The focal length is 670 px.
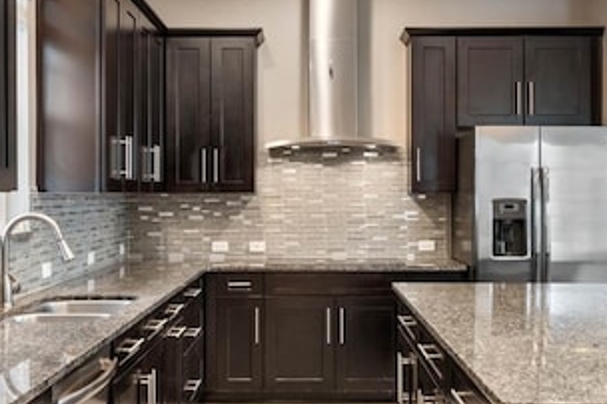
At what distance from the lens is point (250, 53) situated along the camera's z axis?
184 inches

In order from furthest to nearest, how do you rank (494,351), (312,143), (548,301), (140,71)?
(312,143)
(140,71)
(548,301)
(494,351)

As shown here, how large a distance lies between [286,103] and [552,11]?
206 cm

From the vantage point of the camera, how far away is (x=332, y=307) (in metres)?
4.37

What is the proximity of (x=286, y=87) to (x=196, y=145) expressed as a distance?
0.81m

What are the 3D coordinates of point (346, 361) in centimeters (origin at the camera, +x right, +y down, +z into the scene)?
(28, 103, 438)

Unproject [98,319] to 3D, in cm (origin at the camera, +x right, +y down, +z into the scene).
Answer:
(-79, 45, 259)

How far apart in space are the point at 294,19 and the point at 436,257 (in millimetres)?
2025

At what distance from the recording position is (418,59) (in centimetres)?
458

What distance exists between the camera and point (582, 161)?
4139mm

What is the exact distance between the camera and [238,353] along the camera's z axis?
439cm

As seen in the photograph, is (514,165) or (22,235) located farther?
(514,165)

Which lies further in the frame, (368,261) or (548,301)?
(368,261)

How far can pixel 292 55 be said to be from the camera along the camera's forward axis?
492 centimetres

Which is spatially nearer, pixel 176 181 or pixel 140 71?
pixel 140 71

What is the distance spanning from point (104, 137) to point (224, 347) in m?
1.85

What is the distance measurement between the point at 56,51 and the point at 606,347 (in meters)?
2.50

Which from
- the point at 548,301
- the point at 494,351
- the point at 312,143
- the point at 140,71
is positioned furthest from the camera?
the point at 312,143

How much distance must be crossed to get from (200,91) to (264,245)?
3.95ft

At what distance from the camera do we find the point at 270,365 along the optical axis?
173 inches

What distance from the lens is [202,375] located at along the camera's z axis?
435 cm

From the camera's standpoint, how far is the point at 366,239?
490 cm

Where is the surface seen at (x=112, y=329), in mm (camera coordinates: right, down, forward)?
(-663, 440, 2346)
